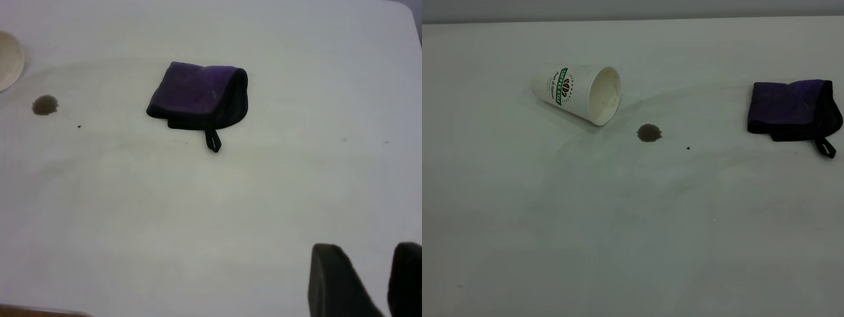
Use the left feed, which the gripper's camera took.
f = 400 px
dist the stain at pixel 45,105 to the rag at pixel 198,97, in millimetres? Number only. 221
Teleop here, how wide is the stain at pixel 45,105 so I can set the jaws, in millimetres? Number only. 36
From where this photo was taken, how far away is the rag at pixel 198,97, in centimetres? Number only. 58
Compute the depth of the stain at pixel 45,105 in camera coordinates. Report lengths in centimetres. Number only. 58
